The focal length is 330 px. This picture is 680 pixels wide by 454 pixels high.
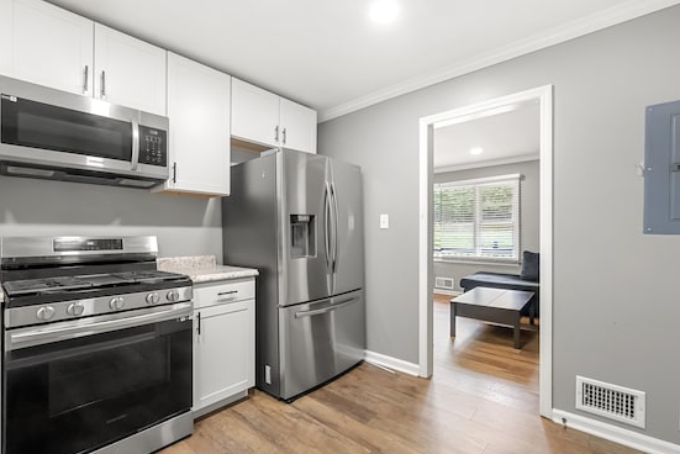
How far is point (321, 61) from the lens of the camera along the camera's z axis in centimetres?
249

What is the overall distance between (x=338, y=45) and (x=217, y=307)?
1.97 metres

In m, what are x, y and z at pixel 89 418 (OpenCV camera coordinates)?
(-1.21, 0.93, 1.54)

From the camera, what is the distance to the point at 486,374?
2807mm

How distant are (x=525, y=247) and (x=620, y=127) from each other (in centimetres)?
438

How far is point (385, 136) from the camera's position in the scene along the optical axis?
3.02 meters

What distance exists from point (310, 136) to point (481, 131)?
246 cm

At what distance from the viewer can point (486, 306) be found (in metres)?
3.62

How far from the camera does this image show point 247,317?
235 centimetres

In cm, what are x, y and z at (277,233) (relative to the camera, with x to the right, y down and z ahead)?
(-45, 5, 235)

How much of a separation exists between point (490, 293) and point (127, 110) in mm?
4374

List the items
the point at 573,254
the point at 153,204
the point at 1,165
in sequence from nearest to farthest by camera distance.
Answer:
the point at 1,165, the point at 573,254, the point at 153,204

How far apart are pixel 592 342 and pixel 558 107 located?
1481 millimetres

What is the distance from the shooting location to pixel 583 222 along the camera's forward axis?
2.03 m

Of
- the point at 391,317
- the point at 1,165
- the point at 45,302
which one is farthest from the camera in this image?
the point at 391,317

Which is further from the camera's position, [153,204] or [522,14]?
[153,204]

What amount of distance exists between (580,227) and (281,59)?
7.61ft

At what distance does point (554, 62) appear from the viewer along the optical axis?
2.17 meters

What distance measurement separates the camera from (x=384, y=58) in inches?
97.5

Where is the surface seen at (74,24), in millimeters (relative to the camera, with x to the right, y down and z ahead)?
(-1500, -1143, 1890)

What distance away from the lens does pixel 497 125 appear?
4.15 metres

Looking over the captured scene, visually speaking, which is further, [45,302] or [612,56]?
[612,56]

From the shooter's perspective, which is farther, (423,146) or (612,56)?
(423,146)
